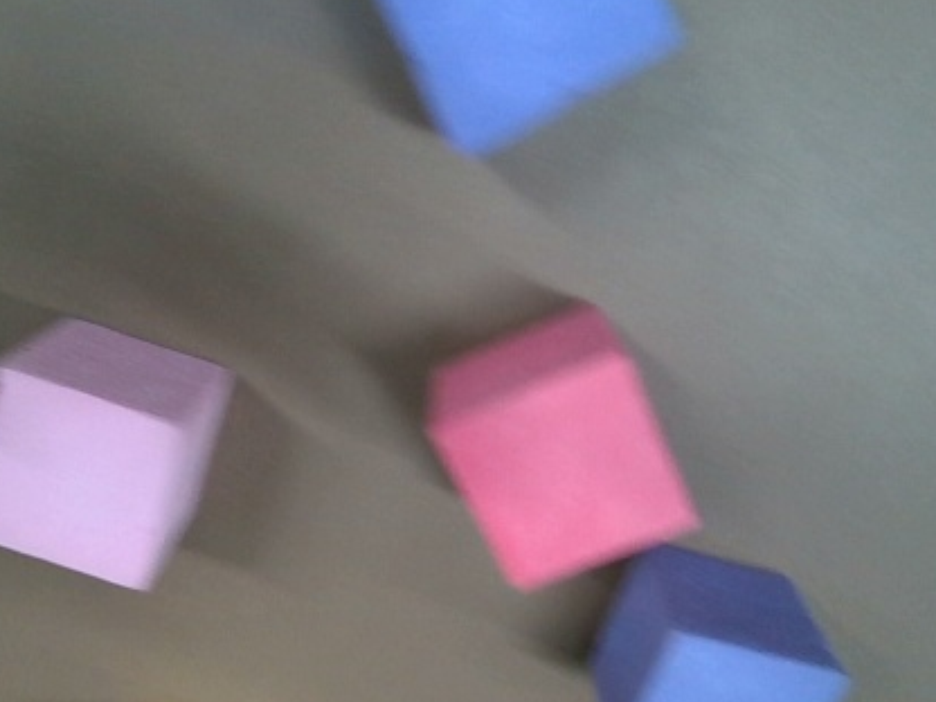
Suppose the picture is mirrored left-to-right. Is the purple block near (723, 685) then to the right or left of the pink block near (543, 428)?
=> Left.
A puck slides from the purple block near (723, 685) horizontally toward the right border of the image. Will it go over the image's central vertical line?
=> No.
